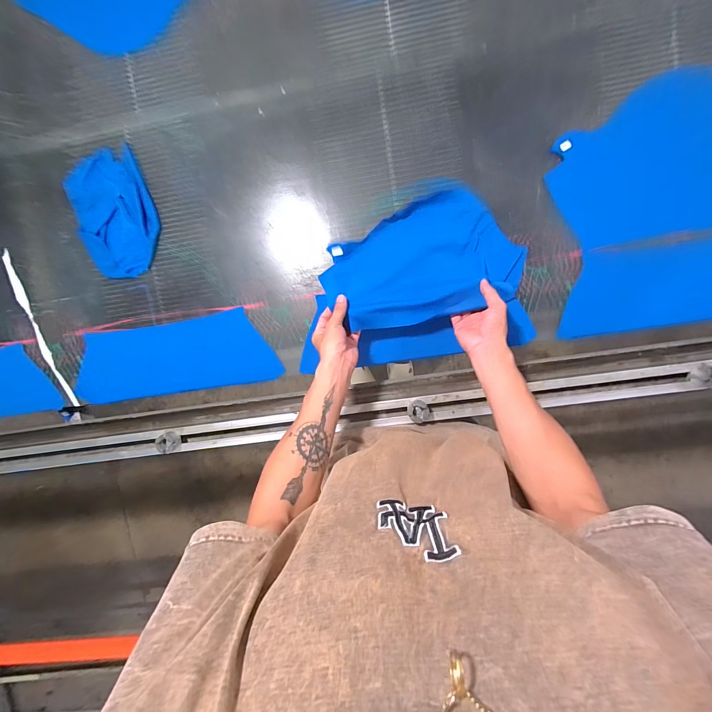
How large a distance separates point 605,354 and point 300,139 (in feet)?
2.29

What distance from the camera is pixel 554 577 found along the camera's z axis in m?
0.22

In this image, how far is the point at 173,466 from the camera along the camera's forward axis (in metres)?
1.50

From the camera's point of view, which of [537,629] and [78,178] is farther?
[78,178]

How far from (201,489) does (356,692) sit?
1.64 m

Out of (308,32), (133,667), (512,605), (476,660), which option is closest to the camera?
(476,660)

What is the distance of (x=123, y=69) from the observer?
23.64 inches

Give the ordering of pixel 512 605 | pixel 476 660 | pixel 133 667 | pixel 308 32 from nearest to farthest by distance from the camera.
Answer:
pixel 476 660, pixel 512 605, pixel 133 667, pixel 308 32

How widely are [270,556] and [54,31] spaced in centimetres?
94.8

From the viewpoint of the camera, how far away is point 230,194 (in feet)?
2.07

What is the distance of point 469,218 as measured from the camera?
58.8 cm

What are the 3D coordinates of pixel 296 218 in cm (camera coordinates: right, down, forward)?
(-11.3, -26.4, 63.0)

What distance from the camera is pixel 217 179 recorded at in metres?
0.63

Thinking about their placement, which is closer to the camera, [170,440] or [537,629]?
[537,629]

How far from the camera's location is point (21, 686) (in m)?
1.60

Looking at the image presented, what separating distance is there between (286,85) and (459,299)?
1.642 ft

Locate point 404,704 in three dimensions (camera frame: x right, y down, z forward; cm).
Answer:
(2.4, 16.9, 15.9)

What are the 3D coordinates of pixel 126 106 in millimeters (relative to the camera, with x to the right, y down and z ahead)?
(-421, -458, 605)

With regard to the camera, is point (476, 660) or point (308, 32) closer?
point (476, 660)

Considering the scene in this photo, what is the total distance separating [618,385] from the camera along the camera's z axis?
0.62 m

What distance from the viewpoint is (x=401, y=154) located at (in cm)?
60.5

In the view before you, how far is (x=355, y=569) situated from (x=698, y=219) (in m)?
0.85

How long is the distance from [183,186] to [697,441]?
1.95 m
